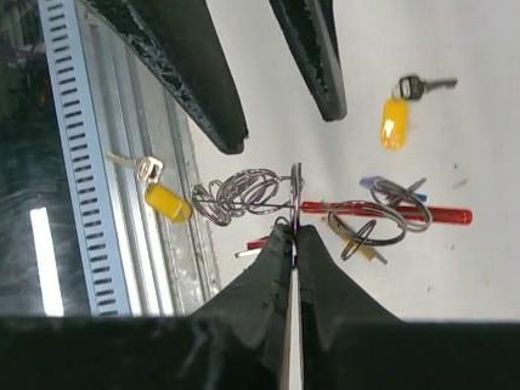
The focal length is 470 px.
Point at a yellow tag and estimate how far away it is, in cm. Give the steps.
Position in the image: (397, 108)
Edges: (392, 150), (396, 99)
Span in the image = √((396 − 392)² + (150 − 99)²) = 51 px
True span ≈ 4.6 cm
Depth = focal length × true span / span in the image = 470 × 4.6 / 51 = 42.4 cm
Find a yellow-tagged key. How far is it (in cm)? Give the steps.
Position in the image: (159, 197)
Edges: (146, 189), (188, 217)
Span in the image = √((188 − 146)² + (217 − 189)²) = 50 px
True span ≈ 4.8 cm
Depth = focal length × true span / span in the image = 470 × 4.8 / 50 = 45.1 cm
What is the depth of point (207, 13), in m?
0.12
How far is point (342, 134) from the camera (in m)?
0.43
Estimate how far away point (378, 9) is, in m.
0.44
